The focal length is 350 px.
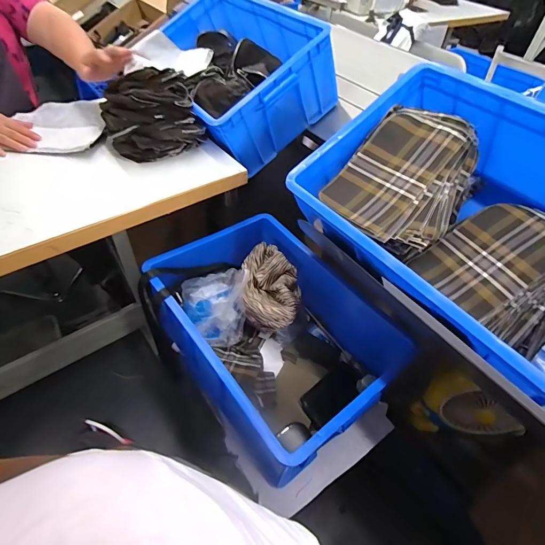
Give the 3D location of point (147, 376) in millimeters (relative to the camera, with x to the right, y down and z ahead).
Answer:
(-430, 359, 1194)

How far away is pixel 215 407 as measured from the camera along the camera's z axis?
2.447 ft

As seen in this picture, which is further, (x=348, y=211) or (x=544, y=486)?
(x=544, y=486)

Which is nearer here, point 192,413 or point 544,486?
point 544,486

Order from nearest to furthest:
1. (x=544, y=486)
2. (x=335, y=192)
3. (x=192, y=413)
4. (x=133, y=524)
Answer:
(x=133, y=524), (x=335, y=192), (x=544, y=486), (x=192, y=413)

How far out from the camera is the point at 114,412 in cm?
117.4

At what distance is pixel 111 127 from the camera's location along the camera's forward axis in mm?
744

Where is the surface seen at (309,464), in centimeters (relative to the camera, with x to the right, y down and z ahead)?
(7.2, 37.6, 68.1)

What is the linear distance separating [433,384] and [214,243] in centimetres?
60.7

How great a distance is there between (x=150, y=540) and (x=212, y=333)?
2.223ft

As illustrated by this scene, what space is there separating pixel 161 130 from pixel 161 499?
730 millimetres

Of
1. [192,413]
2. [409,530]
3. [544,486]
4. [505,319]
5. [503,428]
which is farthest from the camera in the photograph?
[192,413]

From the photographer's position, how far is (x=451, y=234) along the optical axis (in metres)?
0.60

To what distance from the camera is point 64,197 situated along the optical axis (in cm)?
71.9

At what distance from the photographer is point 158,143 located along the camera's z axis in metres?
0.74

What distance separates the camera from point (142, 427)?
1192 mm

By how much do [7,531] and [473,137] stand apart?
737mm

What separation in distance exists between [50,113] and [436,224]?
3.022ft

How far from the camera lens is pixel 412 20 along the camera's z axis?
1.43 metres

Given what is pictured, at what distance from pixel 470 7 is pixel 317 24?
1.74 metres

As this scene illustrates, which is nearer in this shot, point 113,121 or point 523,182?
point 523,182

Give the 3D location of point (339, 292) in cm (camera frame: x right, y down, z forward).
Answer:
(16.2, 4.7, 84.0)

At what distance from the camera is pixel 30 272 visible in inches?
47.97
